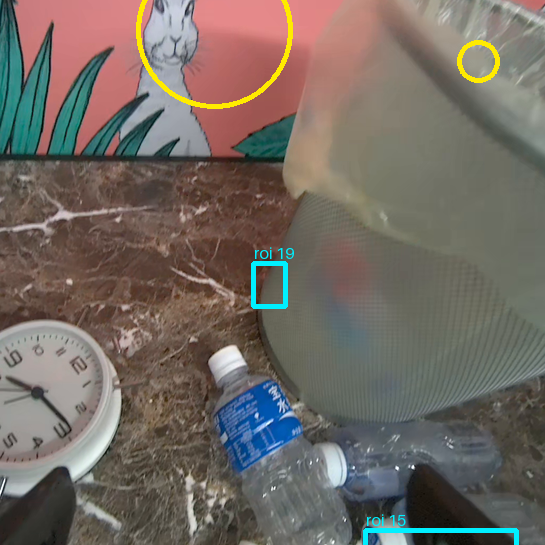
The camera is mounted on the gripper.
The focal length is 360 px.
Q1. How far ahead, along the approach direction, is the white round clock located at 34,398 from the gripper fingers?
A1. 13.2 cm

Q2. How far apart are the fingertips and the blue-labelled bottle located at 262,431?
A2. 18.7 cm

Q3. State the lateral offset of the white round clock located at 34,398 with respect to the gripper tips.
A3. Left 14.2 cm

